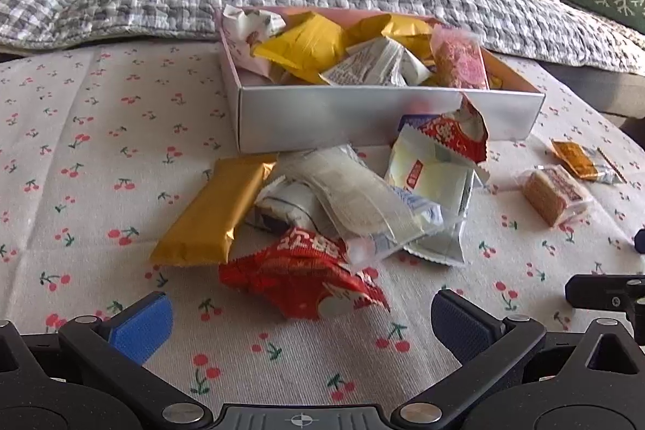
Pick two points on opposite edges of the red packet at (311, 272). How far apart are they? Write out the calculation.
Real size ~ 3.7 cm
Edges: (287, 317), (329, 239)
Apparent size = sqrt((329 - 287)**2 + (317 - 239)**2) = 89 px
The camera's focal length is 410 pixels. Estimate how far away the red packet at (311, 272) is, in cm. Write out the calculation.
Distance from the camera = focal length * real size / apparent size = 410 * 3.7 / 89 = 17.0 cm
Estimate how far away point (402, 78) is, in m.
0.306
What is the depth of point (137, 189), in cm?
23.2
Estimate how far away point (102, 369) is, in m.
0.071
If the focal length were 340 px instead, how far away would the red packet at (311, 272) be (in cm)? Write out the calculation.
Distance from the camera = focal length * real size / apparent size = 340 * 3.7 / 89 = 14.1 cm
